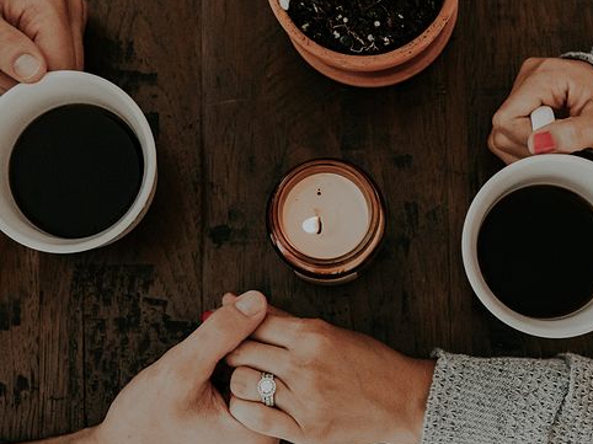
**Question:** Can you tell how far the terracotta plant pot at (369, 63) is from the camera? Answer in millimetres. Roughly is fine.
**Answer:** 619

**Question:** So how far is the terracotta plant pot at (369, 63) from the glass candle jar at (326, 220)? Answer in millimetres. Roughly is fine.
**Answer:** 97

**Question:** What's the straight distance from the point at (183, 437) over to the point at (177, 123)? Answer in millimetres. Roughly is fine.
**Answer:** 194

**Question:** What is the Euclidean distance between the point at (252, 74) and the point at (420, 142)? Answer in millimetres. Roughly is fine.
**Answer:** 114

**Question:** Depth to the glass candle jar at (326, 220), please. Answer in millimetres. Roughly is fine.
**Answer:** 653

